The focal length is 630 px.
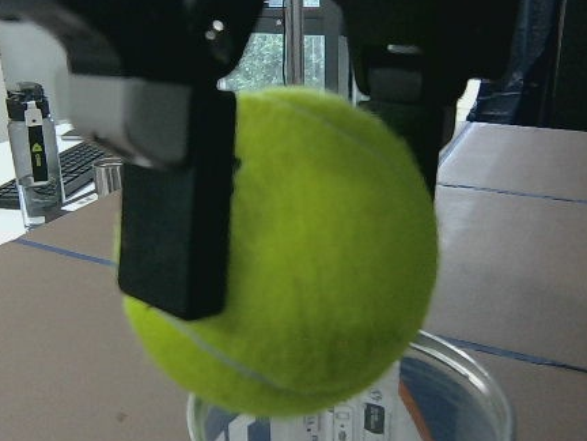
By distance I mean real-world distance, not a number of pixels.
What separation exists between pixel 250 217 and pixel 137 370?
0.450 m

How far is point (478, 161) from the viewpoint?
103.7 cm

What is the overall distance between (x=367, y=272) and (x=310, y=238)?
0.039ft

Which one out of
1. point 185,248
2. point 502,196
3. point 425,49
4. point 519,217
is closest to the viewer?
point 185,248

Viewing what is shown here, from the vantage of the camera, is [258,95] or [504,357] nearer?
[258,95]

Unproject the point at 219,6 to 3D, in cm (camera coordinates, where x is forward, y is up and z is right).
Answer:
(9.7, 3.3, -1.2)

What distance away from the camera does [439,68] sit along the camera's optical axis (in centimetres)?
16.6

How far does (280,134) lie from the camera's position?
0.108 metres

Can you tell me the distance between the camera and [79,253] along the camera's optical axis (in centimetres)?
72.9

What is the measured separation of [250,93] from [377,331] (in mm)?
47

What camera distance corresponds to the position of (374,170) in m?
0.113

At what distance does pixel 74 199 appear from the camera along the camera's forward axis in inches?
39.89

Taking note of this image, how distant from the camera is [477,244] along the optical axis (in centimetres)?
74.1

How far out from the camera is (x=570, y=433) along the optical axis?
44.7 centimetres

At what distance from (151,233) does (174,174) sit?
0.011 metres

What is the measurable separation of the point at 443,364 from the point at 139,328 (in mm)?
93

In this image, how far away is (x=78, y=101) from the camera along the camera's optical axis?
0.095m

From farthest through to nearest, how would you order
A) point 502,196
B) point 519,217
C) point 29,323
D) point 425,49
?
point 502,196, point 519,217, point 29,323, point 425,49

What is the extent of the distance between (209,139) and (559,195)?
876 mm

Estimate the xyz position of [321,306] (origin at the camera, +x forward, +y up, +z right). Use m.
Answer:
(0.106, -0.014, 0.005)

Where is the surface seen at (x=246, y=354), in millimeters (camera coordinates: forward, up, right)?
(110, -23, -8)

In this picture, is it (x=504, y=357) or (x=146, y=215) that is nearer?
(x=146, y=215)
